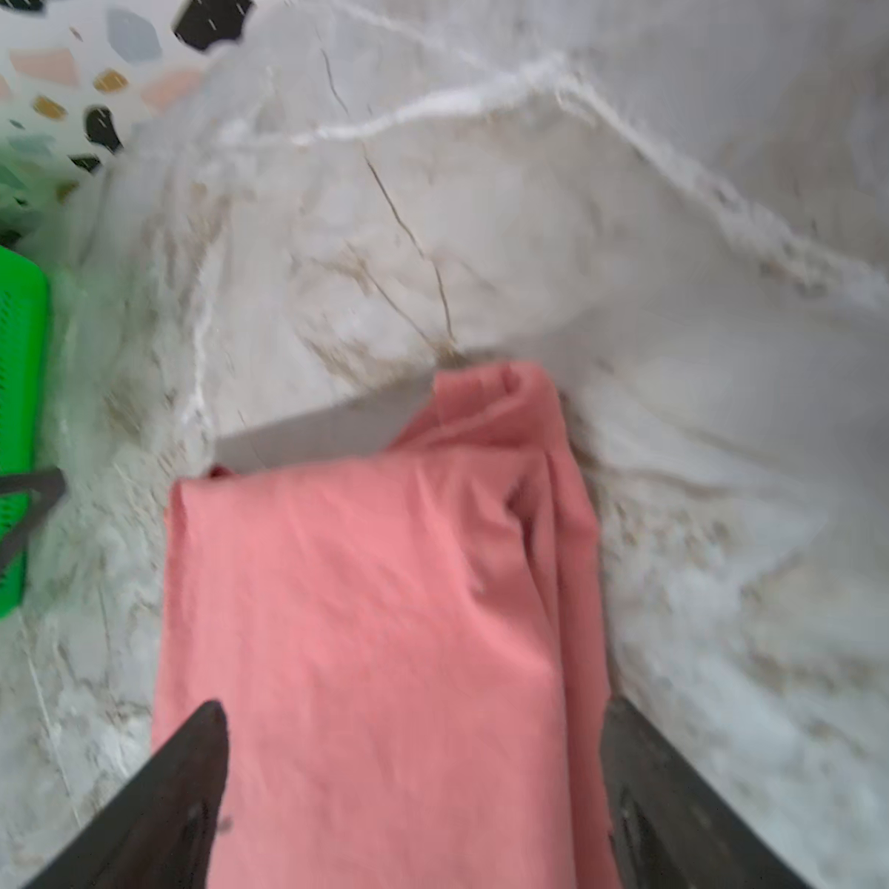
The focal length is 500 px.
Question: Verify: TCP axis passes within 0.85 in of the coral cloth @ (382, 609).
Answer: no

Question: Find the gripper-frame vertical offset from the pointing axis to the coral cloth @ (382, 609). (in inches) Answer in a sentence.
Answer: The TCP, moving up or down in gripper coordinates to center on the coral cloth @ (382, 609), needs to go 1.3 in down.

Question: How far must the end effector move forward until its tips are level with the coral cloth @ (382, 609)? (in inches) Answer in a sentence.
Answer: The fingertips would draw even with the coral cloth @ (382, 609) after a forward move of 2.4 in.

